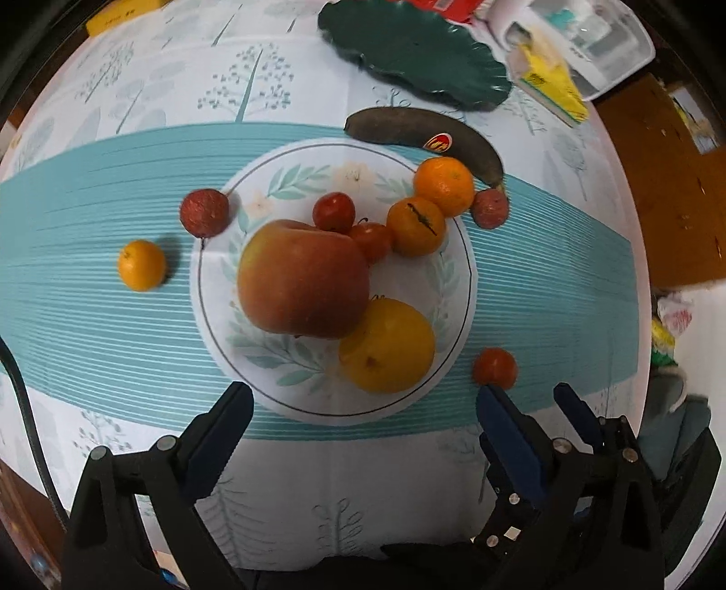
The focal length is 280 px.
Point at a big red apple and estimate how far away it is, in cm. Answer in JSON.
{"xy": [301, 279], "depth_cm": 11.5}
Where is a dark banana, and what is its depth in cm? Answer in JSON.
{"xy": [421, 132], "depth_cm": 17.9}
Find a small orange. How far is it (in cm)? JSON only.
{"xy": [141, 265], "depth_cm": 12.1}
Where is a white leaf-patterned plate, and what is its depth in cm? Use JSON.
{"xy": [281, 390], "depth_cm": 16.4}
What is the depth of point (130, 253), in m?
0.12
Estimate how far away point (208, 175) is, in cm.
16.2
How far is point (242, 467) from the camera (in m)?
0.15
